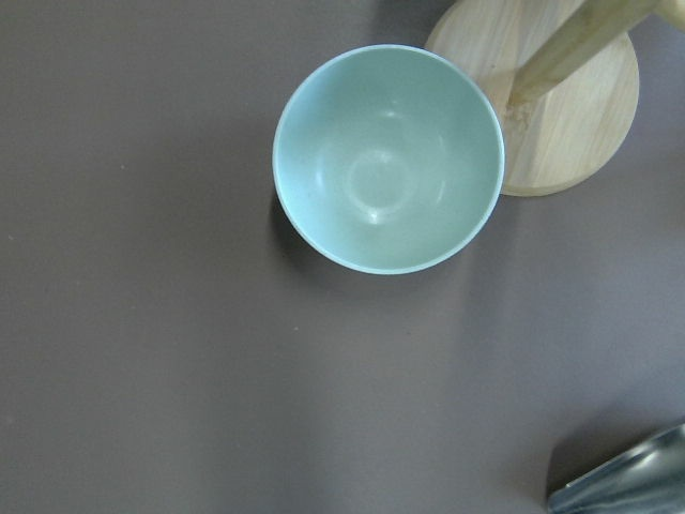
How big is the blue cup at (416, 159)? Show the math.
Actual size ≈ 13.3 cm
Edges: (273, 159), (503, 159)
Size in the image = 503 − 273 = 230 px
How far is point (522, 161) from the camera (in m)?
0.33
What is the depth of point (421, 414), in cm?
34.2
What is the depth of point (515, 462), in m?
0.34
